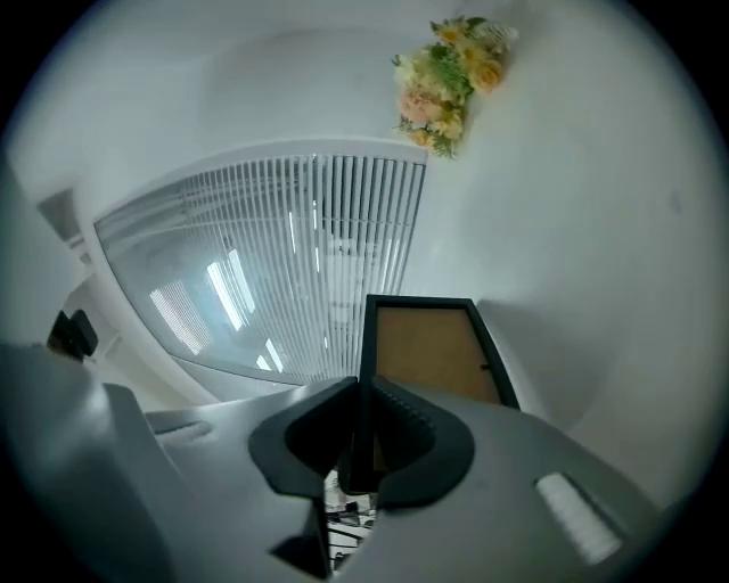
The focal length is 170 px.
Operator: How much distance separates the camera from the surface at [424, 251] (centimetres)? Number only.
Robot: 34.3
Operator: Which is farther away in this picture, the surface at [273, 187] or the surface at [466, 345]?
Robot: surface at [273, 187]
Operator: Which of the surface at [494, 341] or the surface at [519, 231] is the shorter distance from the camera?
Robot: surface at [519, 231]
